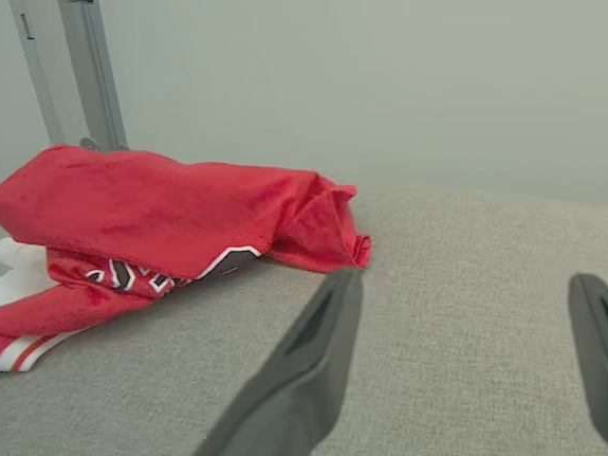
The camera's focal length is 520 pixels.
From this vantage point, how far off is the red garment near (x=157, y=225) (inches)? Leave out the unit.
13.6
Determine whether the spot at (x=75, y=85) or the spot at (x=268, y=244) is closer to the camera.
spot at (x=268, y=244)
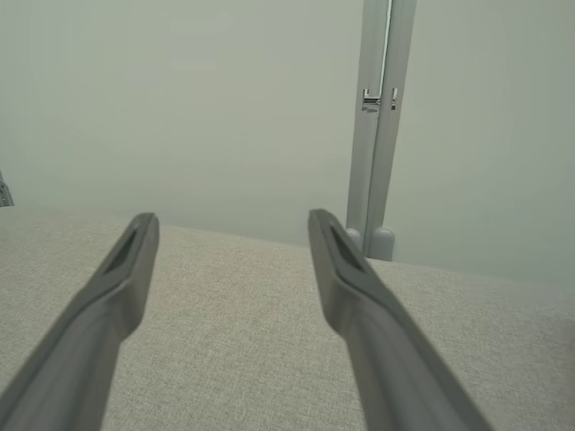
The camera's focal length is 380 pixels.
From this vantage point, how far off is the spot at (x=527, y=386) (inches)? Leave out the unit.
11.8
Determine whether the spot at (x=404, y=169) or the spot at (x=520, y=299) is closer to the camera.
spot at (x=520, y=299)
